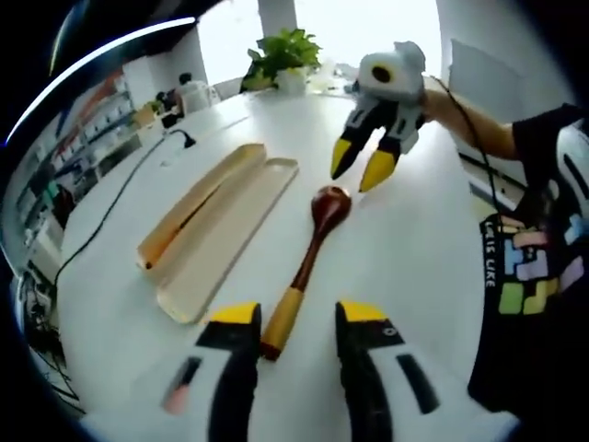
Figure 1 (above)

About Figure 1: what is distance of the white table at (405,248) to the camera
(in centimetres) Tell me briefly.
15.0 cm.
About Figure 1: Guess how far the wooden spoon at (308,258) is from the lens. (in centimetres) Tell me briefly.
It's roughly 15.1 cm from the lens.
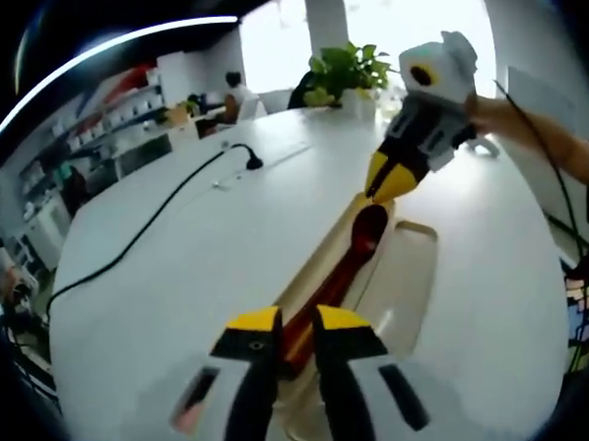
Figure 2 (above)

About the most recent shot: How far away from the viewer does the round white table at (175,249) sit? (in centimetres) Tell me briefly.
It's 23.6 cm away.
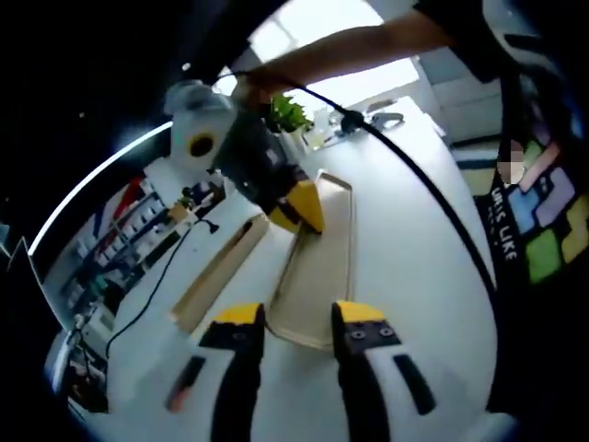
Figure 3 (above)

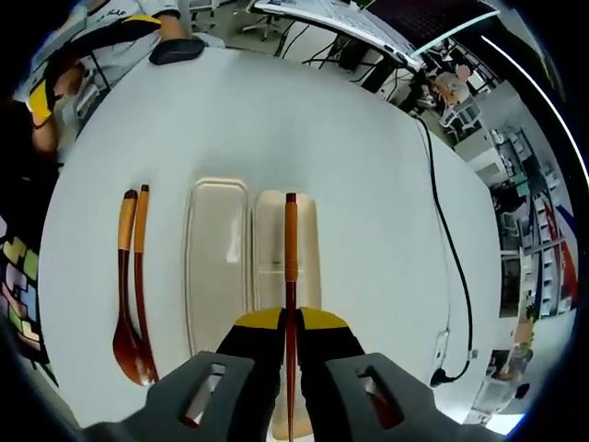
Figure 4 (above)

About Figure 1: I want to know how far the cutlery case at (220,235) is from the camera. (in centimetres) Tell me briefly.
It's about 18.6 cm away.
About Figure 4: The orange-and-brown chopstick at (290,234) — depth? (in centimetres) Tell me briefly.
13.4 cm or so.
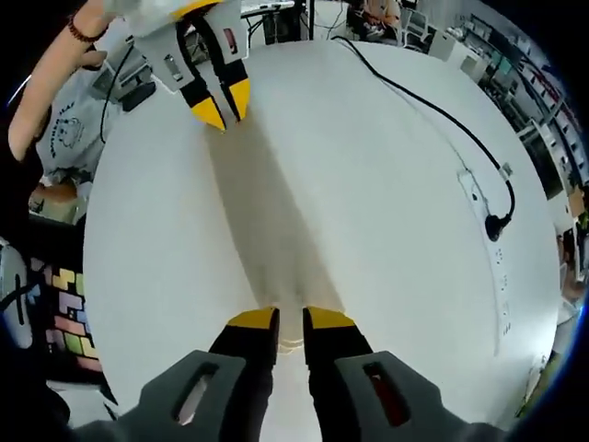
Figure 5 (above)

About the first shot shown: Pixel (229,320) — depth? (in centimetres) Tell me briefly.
It's roughly 8.7 cm from the lens.
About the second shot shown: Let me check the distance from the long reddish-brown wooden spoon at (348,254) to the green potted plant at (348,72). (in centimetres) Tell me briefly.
Around 84.2 cm.
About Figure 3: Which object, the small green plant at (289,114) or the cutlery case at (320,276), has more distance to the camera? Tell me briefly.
That would be the small green plant.
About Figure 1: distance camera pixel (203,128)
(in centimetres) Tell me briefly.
Looks like 54.0 cm.
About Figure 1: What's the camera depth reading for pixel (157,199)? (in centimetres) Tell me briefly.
The depth is 25.9 cm.
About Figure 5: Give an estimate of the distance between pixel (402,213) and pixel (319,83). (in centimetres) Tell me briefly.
23.1 cm or so.
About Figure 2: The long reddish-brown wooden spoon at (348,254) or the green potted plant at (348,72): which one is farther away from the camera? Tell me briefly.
It would be the green potted plant.
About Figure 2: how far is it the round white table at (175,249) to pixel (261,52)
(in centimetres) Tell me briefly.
Around 389.3 cm.
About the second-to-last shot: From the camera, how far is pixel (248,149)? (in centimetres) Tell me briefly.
18.6 cm from the camera.
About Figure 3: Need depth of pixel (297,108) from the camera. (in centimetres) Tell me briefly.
Pixel (297,108) sits about 91.0 cm away.
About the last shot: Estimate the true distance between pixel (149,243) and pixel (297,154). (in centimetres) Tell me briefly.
It comes to 19.0 cm.
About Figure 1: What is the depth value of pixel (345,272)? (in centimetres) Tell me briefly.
Estimated at 14.4 cm.
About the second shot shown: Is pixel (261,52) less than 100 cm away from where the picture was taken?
no
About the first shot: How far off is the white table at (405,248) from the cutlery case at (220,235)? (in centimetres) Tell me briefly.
About 17.9 cm apart.
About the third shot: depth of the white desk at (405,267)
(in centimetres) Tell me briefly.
Roughly 12.7 cm.
